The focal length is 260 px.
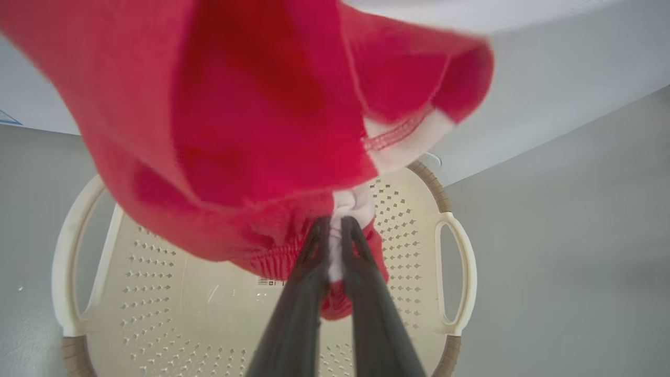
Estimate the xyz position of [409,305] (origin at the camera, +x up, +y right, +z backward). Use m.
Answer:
(-0.113, 0.068, -0.231)

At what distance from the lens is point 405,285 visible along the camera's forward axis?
0.24 metres

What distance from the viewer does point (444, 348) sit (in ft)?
0.63

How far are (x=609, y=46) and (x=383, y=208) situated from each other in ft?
0.68

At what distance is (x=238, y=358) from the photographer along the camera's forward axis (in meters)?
0.25

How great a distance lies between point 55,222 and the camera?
10.10 inches

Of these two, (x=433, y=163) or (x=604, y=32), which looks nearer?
(x=604, y=32)

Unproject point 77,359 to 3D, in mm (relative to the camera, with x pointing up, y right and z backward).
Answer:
(-116, -169, -152)

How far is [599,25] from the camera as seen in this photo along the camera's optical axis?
123 mm

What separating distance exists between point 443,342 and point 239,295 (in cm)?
21.7

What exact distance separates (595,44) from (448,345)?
221 millimetres

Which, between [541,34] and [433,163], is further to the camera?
[433,163]

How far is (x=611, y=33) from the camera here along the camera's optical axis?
12.7 cm

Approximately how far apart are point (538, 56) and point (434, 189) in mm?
121

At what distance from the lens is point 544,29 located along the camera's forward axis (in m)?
0.13

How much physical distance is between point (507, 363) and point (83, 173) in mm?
639

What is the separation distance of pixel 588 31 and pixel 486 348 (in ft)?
1.41

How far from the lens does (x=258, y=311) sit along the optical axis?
0.29 m

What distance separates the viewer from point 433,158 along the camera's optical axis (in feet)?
0.99

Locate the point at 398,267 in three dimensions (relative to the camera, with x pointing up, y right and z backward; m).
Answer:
(-0.086, 0.063, -0.255)

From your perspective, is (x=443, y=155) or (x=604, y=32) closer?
(x=604, y=32)
